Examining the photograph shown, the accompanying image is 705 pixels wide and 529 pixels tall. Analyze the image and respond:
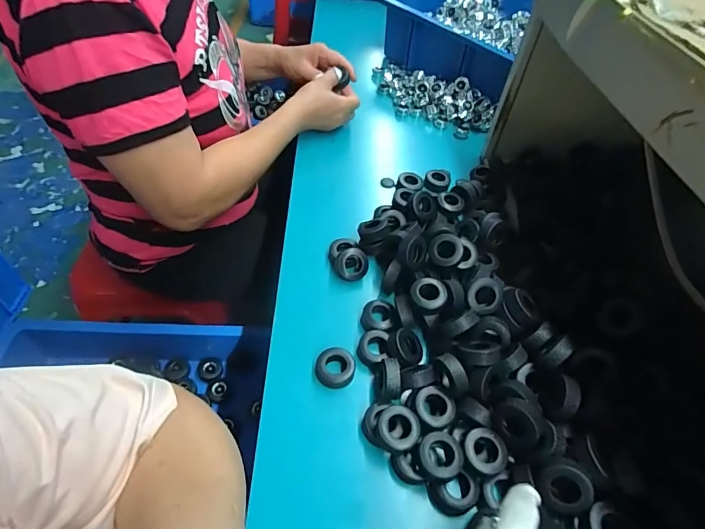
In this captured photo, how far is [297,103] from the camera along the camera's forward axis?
0.593m

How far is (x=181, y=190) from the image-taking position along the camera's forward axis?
1.613 feet

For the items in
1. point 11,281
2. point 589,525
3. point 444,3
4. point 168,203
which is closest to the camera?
point 589,525

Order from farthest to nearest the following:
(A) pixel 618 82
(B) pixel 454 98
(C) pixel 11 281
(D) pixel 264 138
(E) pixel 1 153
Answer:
(E) pixel 1 153 → (C) pixel 11 281 → (B) pixel 454 98 → (D) pixel 264 138 → (A) pixel 618 82

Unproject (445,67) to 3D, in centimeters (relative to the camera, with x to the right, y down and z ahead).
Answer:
(16.6, -35.1, 73.8)

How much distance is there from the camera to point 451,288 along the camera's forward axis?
42.2 cm

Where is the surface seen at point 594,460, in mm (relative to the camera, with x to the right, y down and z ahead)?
(186, 151, 319)

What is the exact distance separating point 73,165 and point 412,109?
1.747ft

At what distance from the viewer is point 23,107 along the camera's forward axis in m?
2.134

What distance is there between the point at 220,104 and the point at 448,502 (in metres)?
0.521

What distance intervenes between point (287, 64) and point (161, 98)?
11.68 inches

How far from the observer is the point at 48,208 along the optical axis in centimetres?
161.6

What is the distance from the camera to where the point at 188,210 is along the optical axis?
1.680 ft

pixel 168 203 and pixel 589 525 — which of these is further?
pixel 168 203

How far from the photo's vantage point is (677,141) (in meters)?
0.296

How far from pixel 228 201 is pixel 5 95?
8.016 feet

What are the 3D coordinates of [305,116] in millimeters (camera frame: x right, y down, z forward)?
(-67, -211, 590)

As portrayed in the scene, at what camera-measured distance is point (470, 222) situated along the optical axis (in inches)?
19.76

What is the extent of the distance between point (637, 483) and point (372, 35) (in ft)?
3.582

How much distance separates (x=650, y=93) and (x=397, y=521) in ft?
1.292

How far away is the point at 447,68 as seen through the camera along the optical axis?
29.10 inches

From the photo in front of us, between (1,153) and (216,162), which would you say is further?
(1,153)

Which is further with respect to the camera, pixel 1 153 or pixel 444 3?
pixel 1 153
